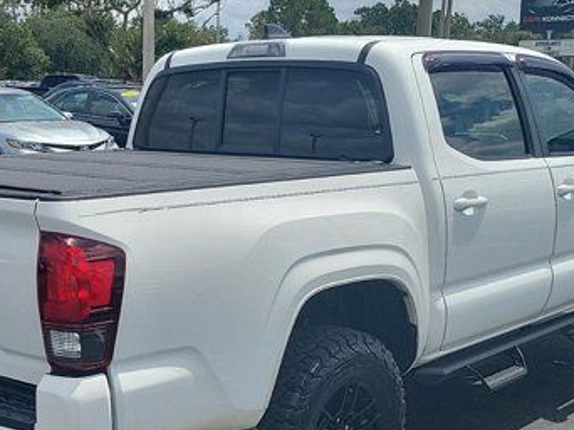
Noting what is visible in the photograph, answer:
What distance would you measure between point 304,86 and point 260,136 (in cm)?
33

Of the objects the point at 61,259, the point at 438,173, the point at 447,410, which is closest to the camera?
the point at 61,259

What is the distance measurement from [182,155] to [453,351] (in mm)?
1600

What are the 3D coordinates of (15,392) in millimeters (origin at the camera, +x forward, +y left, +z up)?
(2952, 844, -551)

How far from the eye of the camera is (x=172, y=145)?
5.04 m

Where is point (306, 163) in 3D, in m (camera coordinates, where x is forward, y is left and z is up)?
(4.09, -0.08, 0.21)

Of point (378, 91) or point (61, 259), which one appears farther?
point (378, 91)

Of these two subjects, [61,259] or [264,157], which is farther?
[264,157]

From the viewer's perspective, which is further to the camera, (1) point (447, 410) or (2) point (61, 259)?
(1) point (447, 410)

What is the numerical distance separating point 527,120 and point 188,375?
260 centimetres

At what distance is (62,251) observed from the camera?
271cm

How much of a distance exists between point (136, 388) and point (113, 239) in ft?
1.50

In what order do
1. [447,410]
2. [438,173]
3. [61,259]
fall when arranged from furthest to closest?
1. [447,410]
2. [438,173]
3. [61,259]

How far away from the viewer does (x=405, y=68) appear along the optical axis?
13.7ft

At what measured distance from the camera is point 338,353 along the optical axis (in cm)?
349

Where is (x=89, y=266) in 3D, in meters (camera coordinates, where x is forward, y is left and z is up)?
(2.72, 0.56, -0.14)

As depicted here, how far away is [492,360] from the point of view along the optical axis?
469 centimetres

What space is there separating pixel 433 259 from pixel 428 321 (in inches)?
10.1

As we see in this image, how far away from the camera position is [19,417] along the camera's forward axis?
2.84 meters

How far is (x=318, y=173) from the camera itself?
354 centimetres

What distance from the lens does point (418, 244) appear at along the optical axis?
3915 mm

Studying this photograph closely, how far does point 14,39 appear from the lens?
40.7m

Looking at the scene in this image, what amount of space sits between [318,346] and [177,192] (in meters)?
0.85
